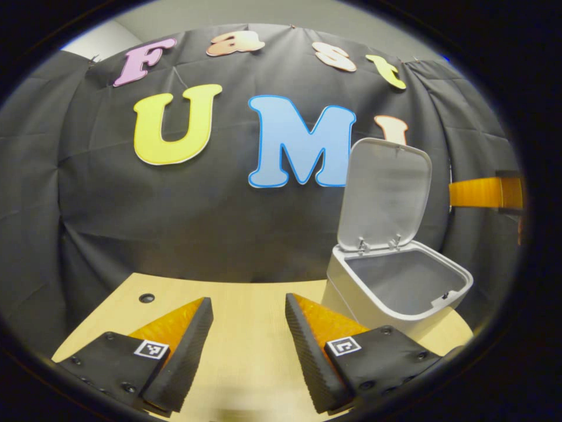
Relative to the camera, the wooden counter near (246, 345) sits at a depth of 33.5 cm.
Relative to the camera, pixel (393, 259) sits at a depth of 32.8 cm.
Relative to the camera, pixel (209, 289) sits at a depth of 56.6 cm.
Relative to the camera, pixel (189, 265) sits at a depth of 58.4 cm.
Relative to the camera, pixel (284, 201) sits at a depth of 58.7 cm.
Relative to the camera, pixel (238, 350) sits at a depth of 31.3 cm.
